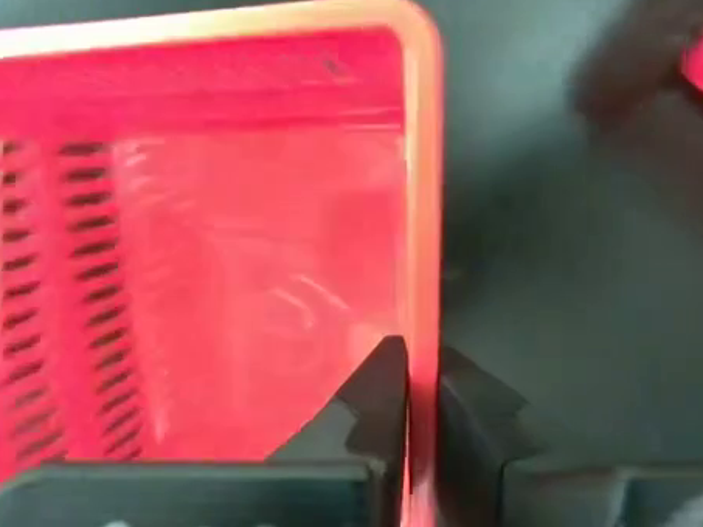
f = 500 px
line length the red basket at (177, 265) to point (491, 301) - 10.0 centimeters
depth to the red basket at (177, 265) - 16.3 centimeters
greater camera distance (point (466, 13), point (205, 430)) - Point (205, 430)
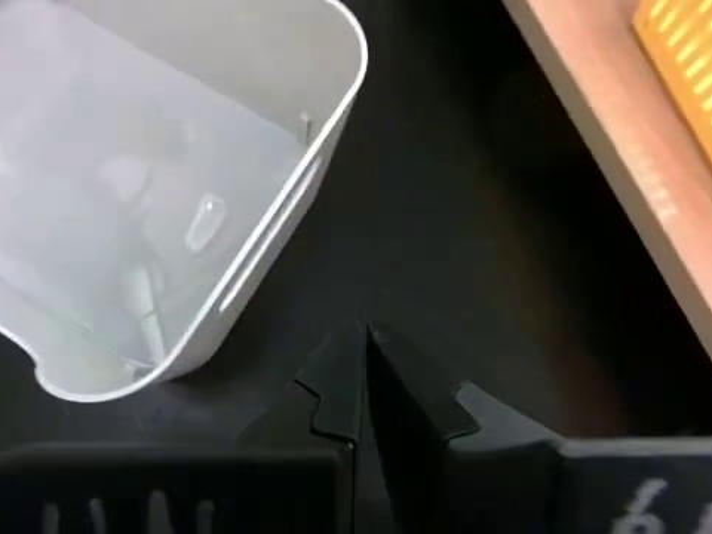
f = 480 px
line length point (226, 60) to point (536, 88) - 15.2 centimeters
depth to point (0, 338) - 18.4 centimeters
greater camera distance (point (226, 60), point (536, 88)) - Point (536, 88)
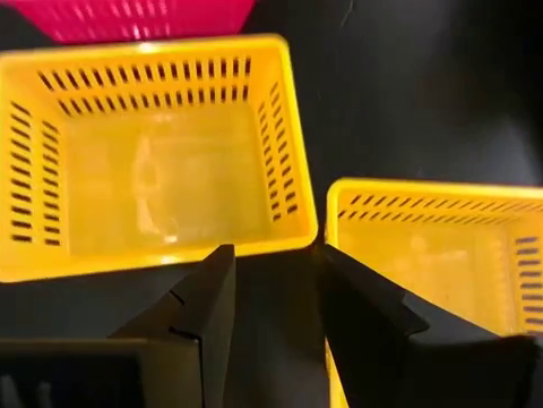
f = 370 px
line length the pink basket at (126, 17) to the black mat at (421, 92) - 20.2 centimeters
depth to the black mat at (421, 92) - 26.6 centimeters
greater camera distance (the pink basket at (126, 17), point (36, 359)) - The pink basket at (126, 17)
